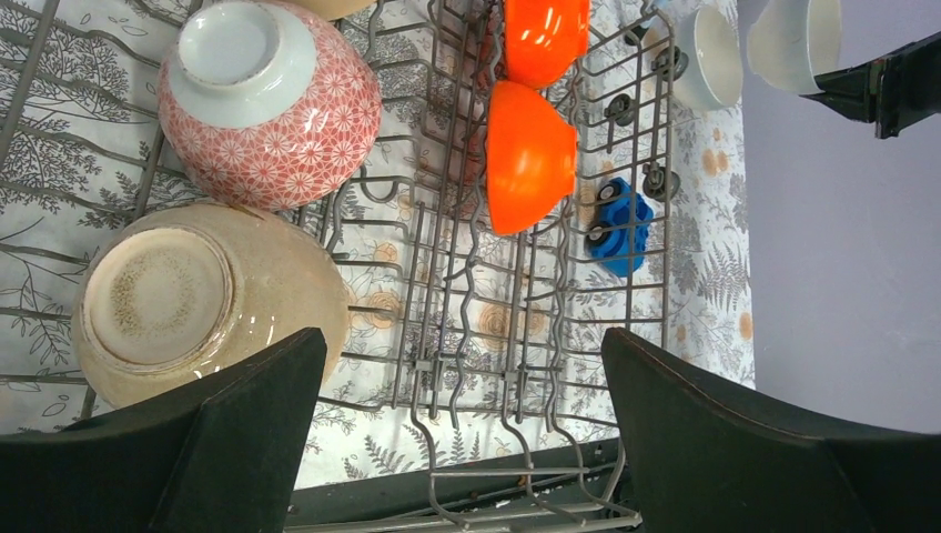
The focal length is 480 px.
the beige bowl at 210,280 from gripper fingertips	10.9 centimetres
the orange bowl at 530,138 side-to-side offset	right by 4.0 centimetres
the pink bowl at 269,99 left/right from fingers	left by 9.0 centimetres
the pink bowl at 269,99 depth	21.5 centimetres
